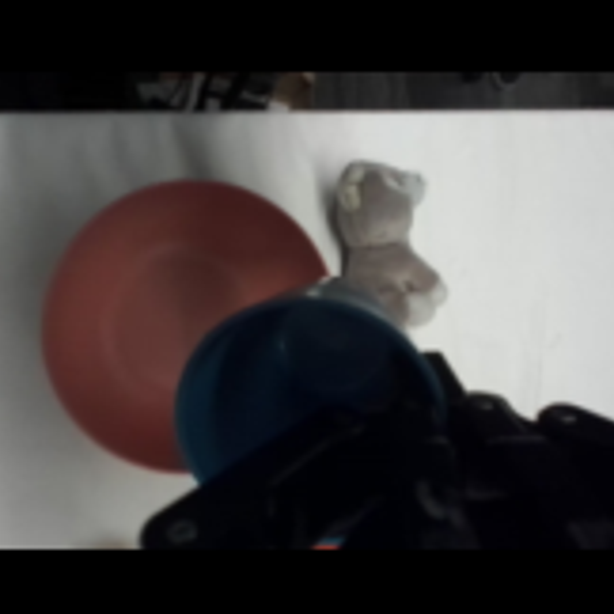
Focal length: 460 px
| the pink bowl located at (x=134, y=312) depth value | 0.318 meters |
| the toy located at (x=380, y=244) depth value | 0.346 meters |
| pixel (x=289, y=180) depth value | 0.367 meters |
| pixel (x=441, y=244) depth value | 0.424 meters |
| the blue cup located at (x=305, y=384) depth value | 0.204 meters |
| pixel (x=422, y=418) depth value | 0.108 meters |
